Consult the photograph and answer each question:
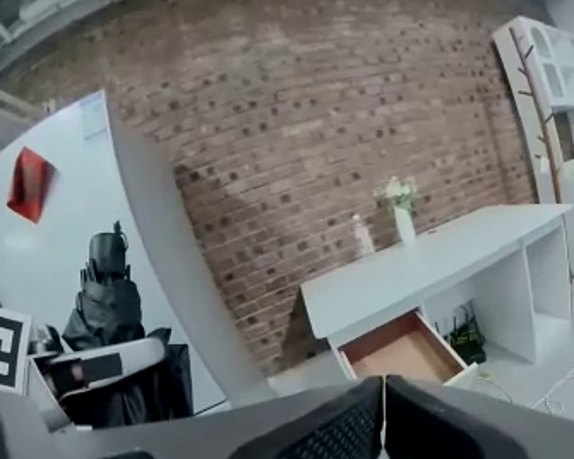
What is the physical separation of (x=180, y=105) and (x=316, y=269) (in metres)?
0.97

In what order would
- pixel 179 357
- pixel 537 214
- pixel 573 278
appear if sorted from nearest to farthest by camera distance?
1. pixel 179 357
2. pixel 537 214
3. pixel 573 278

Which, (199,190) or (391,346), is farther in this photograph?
(199,190)

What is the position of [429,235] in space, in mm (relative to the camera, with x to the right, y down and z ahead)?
(683, 23, 1130)

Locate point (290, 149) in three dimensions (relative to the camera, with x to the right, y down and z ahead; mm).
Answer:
(5, -363, 1203)

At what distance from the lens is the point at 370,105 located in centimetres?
121.5

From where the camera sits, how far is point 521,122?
1265 mm

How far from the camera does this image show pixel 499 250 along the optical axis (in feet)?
2.22

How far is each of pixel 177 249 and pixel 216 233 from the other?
13.49 inches

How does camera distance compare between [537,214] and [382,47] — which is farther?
[382,47]

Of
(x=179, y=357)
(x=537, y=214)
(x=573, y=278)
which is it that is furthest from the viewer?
(x=573, y=278)

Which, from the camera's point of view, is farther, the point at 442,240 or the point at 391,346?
the point at 442,240

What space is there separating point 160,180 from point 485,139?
5.635 feet

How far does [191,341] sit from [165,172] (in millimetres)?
656

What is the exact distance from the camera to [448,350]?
22.89 inches

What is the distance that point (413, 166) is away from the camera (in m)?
1.23

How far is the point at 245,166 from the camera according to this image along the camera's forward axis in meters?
1.20

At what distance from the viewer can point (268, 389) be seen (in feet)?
3.60

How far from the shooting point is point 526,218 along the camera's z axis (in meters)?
0.77

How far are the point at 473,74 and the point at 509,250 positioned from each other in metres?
1.28

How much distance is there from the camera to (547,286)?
32.66 inches

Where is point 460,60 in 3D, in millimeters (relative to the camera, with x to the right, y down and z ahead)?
(980, -1113, 1227)

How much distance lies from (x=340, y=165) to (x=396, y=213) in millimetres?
356
